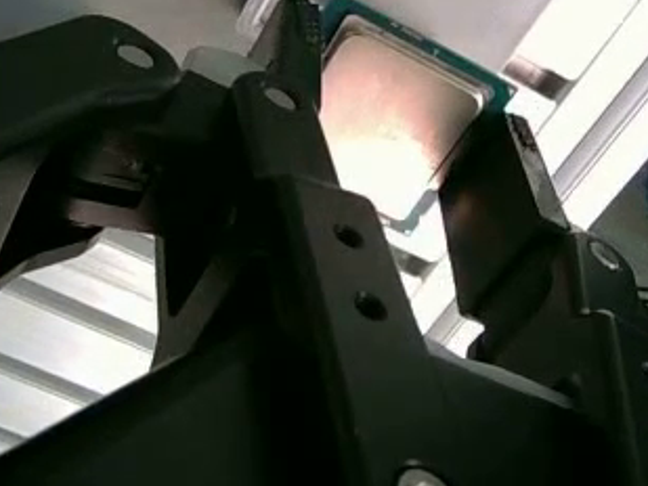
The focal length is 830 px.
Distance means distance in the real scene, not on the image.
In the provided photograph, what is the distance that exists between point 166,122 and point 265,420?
0.05 metres

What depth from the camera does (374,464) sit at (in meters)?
0.07

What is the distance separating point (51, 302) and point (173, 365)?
0.819ft

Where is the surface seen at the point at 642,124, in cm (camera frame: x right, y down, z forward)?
(10.0, -3.7, 25.7)

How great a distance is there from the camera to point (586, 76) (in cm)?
24.8

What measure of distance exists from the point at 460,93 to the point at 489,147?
0.44 inches

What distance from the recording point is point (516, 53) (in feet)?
0.80

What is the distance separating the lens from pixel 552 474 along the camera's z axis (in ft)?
0.28

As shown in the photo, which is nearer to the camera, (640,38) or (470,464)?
(470,464)

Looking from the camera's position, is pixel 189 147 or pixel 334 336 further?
pixel 189 147

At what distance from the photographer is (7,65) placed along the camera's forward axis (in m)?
0.10

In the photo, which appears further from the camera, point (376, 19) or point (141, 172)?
point (376, 19)

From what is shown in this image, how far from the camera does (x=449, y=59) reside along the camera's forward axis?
5.83 inches

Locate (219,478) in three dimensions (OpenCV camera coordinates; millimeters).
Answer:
(-8, 19, 69)

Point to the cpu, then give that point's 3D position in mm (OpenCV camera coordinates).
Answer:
[393,105], at (13, -26, 153)

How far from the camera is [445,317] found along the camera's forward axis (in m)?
0.31

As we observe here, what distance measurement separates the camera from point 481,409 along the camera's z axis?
0.09m

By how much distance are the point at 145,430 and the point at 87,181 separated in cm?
4.9
